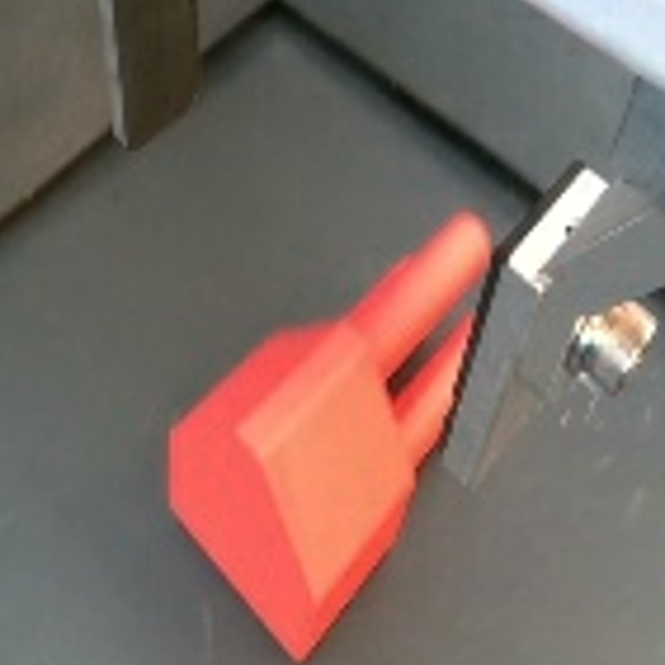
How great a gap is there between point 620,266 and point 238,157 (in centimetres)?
20.5

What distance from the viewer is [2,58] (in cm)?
25.1

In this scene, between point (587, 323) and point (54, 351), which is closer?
point (587, 323)

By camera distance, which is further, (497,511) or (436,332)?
(436,332)

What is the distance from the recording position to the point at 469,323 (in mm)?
245

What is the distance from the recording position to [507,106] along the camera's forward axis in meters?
0.29

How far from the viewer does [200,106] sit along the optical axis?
304mm

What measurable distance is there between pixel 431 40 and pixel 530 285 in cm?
21.1

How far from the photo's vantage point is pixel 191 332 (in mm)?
246

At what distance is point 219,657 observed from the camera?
19.4 centimetres

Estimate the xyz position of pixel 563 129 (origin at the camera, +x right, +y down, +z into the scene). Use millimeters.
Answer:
(83, -55, 284)

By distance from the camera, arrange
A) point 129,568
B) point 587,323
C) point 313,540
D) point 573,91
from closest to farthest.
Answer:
1. point 587,323
2. point 313,540
3. point 129,568
4. point 573,91

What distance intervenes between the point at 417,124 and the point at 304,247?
0.238 feet

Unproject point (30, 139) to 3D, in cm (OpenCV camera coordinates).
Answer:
(-10.8, -5.2, 25.8)

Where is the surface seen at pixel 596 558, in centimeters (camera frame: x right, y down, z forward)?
(7.7, 5.0, 22.4)

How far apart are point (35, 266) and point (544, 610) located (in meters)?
0.19

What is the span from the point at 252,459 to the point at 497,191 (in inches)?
6.56

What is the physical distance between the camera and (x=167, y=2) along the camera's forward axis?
160mm

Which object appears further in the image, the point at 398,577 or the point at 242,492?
the point at 398,577

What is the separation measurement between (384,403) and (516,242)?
0.265 ft

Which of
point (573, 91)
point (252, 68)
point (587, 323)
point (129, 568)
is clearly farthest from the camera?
point (252, 68)

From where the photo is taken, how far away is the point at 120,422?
0.740ft

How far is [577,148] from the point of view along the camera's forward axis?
0.28m
